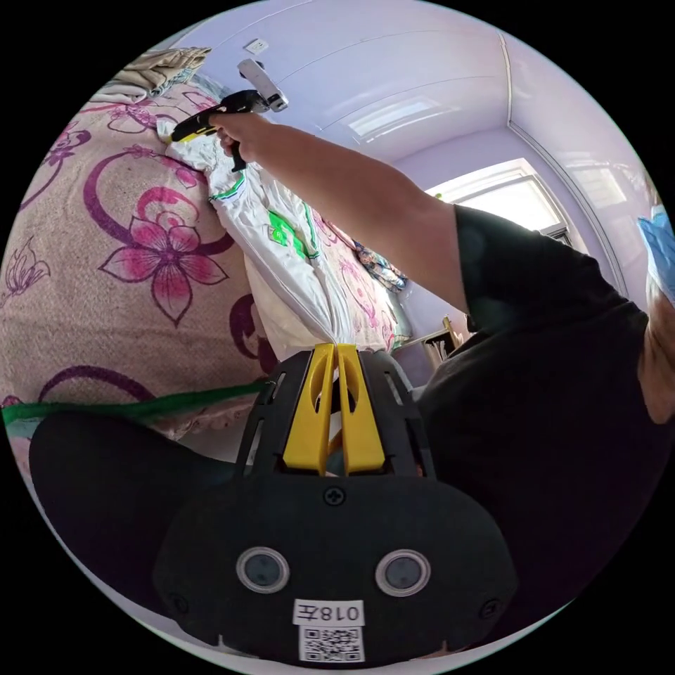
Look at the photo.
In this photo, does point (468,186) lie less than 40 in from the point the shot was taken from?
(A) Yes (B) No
(B) No
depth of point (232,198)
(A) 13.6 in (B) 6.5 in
(A) 13.6 in
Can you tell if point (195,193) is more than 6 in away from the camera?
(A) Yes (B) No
(A) Yes
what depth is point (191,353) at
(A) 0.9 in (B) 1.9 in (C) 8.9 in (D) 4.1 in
(C) 8.9 in
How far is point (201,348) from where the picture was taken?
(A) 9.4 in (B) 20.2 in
(A) 9.4 in
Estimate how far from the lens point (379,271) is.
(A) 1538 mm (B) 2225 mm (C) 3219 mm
(A) 1538 mm
